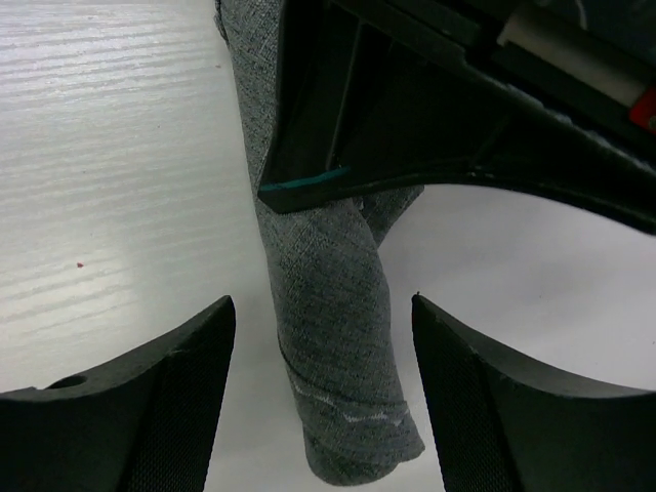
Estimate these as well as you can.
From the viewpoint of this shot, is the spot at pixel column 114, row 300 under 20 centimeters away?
yes
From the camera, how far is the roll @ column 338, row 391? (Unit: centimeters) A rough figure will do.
16
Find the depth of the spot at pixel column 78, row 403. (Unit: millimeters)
56
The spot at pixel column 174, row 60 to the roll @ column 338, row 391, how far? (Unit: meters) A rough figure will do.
0.14
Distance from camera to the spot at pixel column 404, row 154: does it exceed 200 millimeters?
no
